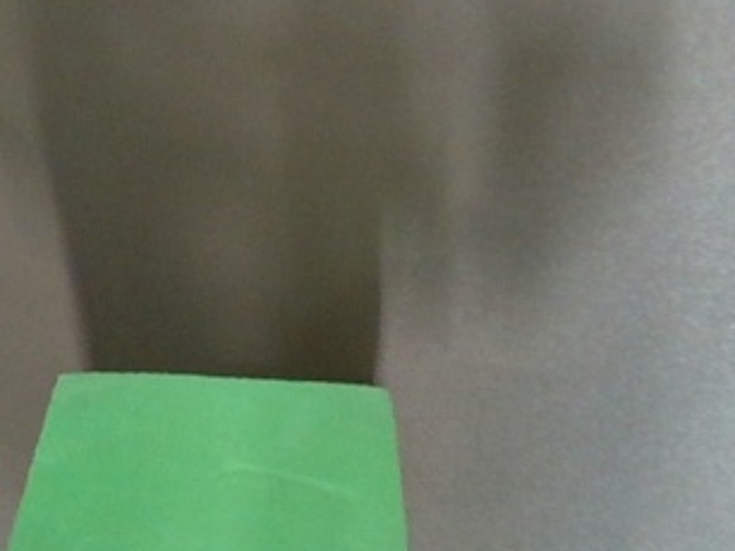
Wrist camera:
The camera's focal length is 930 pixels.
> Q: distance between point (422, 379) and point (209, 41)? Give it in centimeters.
7.6 cm.
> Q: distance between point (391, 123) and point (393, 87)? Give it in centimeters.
0.6 cm.
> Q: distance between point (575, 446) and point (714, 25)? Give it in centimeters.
8.1 cm.
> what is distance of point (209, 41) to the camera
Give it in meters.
0.161 m.
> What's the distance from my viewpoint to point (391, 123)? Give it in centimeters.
16.0 cm.
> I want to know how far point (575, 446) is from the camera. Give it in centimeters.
18.3 cm.
